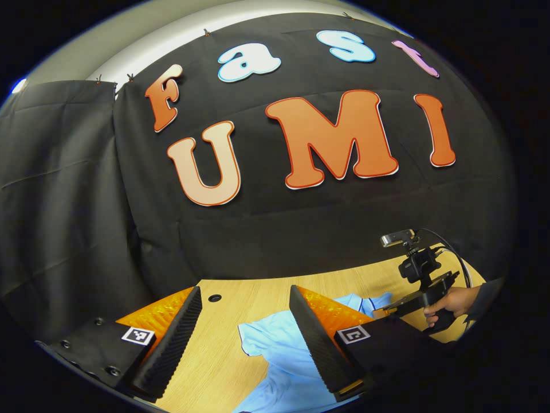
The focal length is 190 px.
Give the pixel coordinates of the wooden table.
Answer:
(222, 367)

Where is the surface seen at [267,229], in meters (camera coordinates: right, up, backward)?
(-0.024, -0.090, -0.639)

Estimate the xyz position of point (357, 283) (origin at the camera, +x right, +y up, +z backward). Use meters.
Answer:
(0.303, -0.300, -0.551)

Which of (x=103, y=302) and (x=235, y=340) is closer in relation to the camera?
(x=235, y=340)

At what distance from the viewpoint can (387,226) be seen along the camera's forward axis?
57.0 centimetres

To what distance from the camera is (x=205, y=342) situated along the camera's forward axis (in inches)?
14.38

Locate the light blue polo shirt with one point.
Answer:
(279, 367)

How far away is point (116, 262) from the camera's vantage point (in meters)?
0.581

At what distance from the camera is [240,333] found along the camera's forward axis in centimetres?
40.8

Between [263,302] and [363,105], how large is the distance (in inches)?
31.57

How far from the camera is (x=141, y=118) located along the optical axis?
0.594 metres

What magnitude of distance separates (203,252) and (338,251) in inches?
21.83

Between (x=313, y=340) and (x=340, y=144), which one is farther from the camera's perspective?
(x=340, y=144)

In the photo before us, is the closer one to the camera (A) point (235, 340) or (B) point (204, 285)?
(A) point (235, 340)

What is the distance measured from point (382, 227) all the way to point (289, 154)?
1.414ft

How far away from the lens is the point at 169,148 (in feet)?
2.016

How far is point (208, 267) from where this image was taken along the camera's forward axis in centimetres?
75.3

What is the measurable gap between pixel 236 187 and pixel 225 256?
332 millimetres

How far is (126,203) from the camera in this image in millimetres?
701
